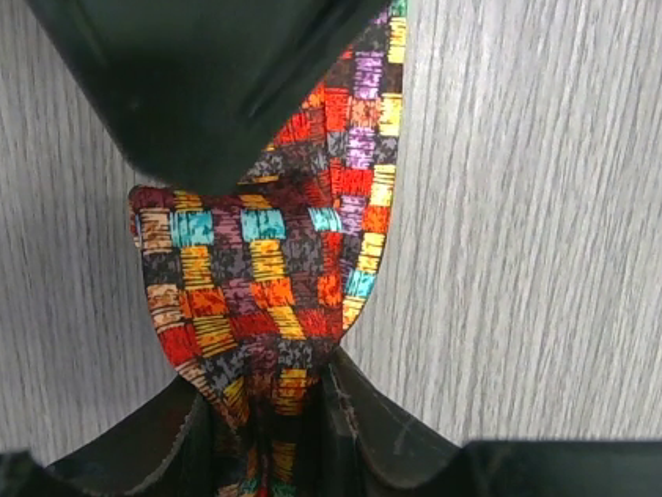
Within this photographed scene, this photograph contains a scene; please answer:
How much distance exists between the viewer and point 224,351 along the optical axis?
10.9cm

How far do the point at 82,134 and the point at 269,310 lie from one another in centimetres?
5.8

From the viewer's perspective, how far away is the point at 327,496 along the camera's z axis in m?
0.106

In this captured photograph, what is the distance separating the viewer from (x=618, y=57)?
0.483 feet

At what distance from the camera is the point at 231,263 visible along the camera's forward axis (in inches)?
4.40

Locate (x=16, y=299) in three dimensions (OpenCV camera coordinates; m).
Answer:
(-0.073, 0.012, 0.138)

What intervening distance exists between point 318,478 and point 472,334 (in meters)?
0.064

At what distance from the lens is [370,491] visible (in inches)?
2.62

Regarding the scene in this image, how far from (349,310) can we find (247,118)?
0.080m

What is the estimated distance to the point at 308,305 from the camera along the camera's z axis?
0.381 ft

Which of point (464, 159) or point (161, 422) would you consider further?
point (464, 159)

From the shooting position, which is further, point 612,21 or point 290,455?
point 612,21

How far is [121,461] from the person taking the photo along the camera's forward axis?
0.073 m

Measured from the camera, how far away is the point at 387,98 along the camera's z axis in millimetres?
135

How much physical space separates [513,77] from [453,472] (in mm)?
121

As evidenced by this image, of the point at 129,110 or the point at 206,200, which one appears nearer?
the point at 129,110

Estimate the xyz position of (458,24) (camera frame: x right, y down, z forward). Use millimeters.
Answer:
(27, -49, 138)
